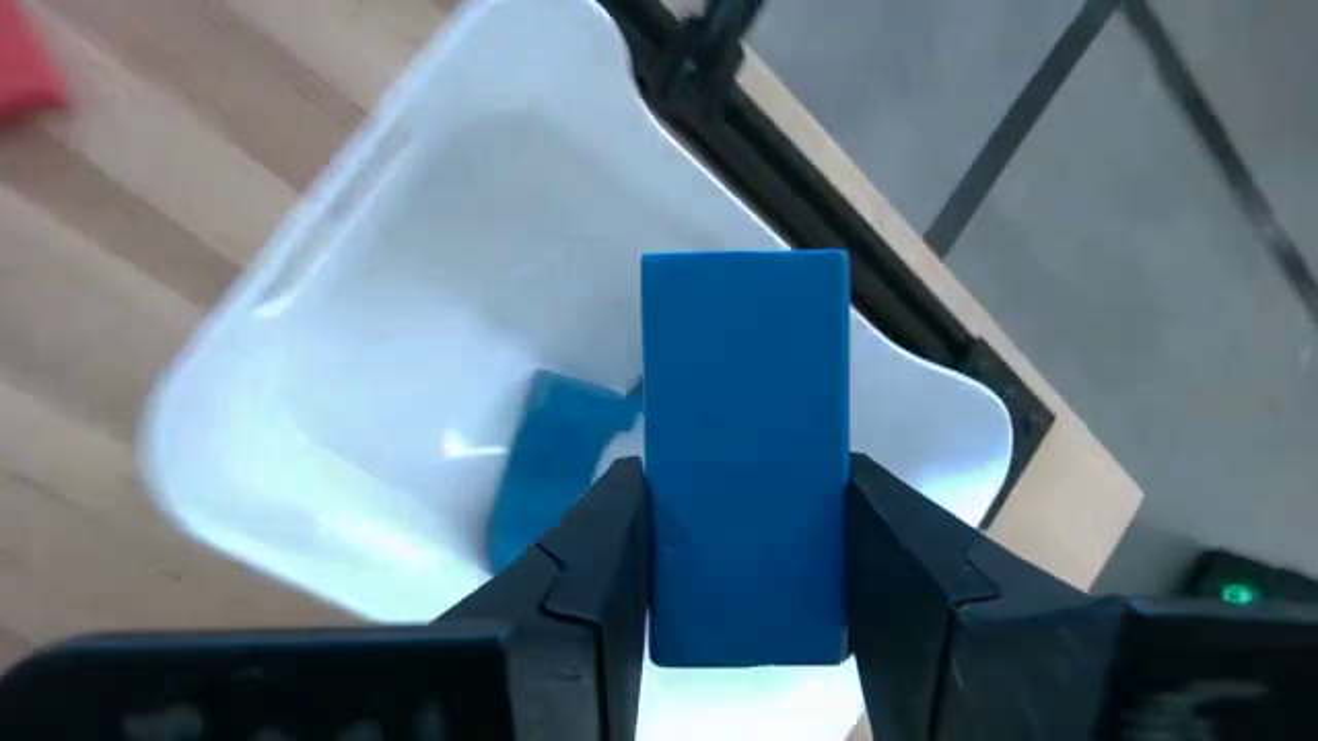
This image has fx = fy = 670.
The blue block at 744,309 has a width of 29 mm.
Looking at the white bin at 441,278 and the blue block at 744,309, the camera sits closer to the blue block.
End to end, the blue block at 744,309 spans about 59 mm.
